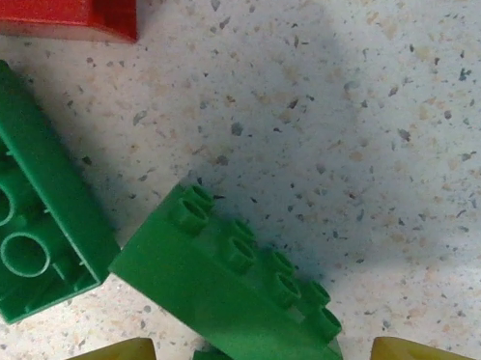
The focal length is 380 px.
Prompt: Along the image's horizontal axis, which side of the green lego at x=196, y=262 do the jaws fall on?
Response: Right

Prompt: So in this shot, is the green lego at x=196, y=262 right or left of the red lego at x=94, y=11?
Response: Right

Prompt: Is the green lego at x=196, y=262 down or up from the red lego at x=94, y=11, going by the image?
Response: Down

